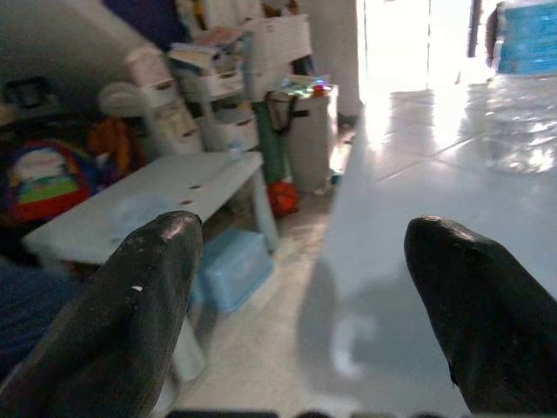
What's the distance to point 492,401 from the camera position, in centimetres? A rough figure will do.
6 centimetres
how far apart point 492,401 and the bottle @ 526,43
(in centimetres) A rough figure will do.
31 centimetres
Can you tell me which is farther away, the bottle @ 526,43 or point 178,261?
the bottle @ 526,43
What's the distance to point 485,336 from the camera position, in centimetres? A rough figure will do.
7 centimetres
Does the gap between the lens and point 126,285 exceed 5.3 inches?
no
